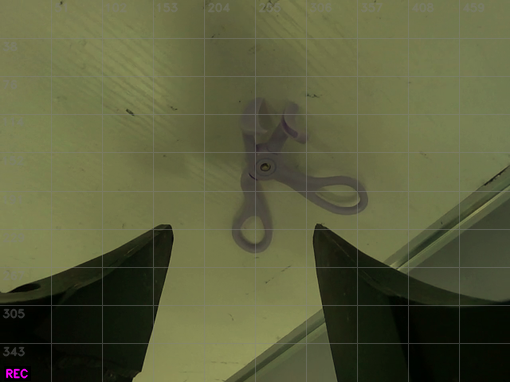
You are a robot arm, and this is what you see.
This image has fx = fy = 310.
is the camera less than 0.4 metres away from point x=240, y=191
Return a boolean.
true
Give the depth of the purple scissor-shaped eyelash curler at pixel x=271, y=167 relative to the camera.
0.162 metres
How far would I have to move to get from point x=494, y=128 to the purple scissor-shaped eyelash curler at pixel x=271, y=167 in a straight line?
0.129 metres
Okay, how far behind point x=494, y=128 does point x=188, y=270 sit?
0.047 metres
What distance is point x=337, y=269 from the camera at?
0.104 metres
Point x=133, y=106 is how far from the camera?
0.156 metres
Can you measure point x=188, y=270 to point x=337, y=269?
0.141 metres
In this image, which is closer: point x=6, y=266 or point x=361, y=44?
point x=361, y=44
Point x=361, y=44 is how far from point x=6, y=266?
0.258 metres
